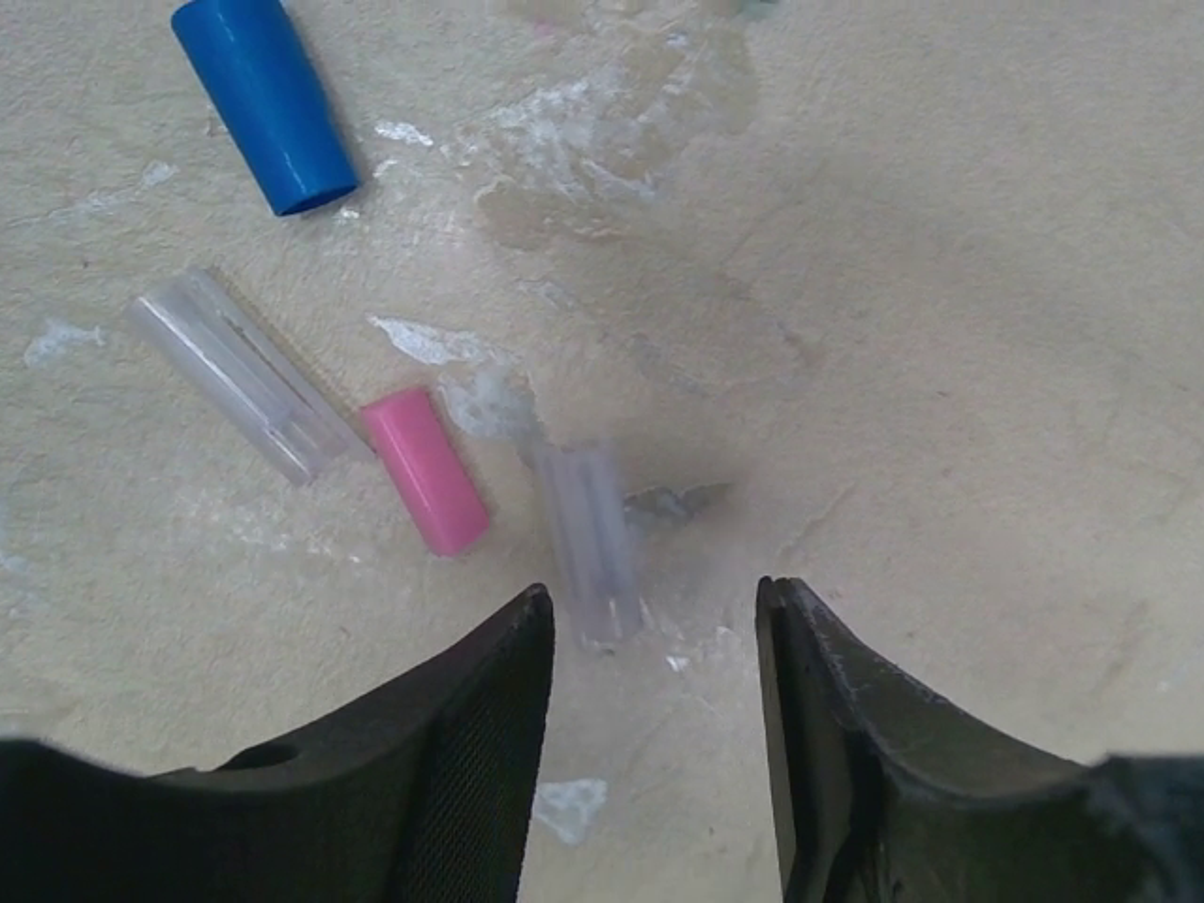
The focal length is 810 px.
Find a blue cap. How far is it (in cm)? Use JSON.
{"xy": [298, 126], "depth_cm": 12.6}
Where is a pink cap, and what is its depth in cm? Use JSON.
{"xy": [420, 459], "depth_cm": 14.7}
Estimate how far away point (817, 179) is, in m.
0.154
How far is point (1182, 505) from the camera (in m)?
0.187
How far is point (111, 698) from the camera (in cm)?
15.6
